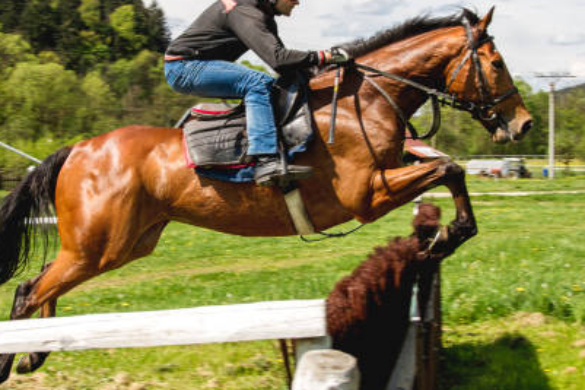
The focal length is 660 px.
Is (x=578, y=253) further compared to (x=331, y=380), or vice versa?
(x=578, y=253)

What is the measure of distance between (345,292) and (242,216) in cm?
180

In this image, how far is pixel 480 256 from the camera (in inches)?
356

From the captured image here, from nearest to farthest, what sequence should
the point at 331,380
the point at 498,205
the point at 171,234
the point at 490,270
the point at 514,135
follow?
the point at 331,380 → the point at 514,135 → the point at 490,270 → the point at 171,234 → the point at 498,205

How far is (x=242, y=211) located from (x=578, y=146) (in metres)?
44.8

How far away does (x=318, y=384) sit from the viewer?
1930mm

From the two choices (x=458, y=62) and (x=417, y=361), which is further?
(x=458, y=62)

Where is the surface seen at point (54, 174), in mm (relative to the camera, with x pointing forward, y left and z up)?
(4675, 1681, 146)

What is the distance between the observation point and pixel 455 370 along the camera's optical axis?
5601 millimetres

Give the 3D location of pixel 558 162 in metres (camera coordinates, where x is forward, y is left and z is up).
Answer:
(47.69, -19.16, 2.33)

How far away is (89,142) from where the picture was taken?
453cm

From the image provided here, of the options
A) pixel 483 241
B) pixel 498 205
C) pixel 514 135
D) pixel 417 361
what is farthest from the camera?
pixel 498 205

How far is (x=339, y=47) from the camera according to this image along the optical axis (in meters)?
4.57

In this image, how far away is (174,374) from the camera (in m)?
5.68

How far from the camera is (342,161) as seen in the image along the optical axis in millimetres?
4296

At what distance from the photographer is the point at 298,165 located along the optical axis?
4.22 meters

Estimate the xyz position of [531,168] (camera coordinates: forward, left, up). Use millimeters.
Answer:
(51695, -18707, 2073)

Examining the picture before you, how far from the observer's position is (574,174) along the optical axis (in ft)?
142

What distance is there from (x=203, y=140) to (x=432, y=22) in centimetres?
187

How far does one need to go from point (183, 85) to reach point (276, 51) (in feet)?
2.36

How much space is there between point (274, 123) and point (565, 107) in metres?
67.0

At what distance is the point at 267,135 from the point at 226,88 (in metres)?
0.44

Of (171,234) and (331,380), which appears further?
(171,234)
